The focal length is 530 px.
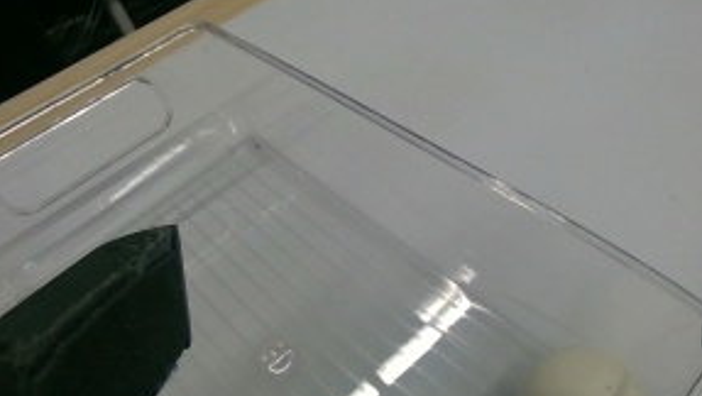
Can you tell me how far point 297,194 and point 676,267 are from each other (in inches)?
7.22

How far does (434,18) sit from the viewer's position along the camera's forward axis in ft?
1.211

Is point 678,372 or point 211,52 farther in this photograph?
point 211,52

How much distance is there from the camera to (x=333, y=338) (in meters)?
0.224

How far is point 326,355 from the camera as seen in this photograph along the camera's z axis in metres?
0.220

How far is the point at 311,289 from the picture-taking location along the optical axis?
0.793 feet

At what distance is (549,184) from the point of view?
0.848 ft

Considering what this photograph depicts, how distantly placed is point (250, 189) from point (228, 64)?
123 millimetres

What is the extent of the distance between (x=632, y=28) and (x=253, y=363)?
0.990 ft

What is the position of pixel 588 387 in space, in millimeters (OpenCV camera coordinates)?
(73, 59, 156)

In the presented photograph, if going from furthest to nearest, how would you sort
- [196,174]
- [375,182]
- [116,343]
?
1. [196,174]
2. [375,182]
3. [116,343]

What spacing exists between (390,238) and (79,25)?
6.361ft

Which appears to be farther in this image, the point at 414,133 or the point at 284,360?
the point at 414,133

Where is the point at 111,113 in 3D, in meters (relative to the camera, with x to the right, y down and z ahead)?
(-0.155, -0.055, 0.359)

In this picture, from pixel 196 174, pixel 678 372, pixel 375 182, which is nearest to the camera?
pixel 678 372

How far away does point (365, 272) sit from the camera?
0.243 m

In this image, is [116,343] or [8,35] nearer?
[116,343]

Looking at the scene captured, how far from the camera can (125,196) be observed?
0.305m

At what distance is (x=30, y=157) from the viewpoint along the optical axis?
0.343 metres

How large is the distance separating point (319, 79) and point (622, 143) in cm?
18.6

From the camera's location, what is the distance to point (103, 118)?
35.6 centimetres

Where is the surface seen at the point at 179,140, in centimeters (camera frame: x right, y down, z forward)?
(-10.2, -3.4, 32.9)

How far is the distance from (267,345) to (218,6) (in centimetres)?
33.1
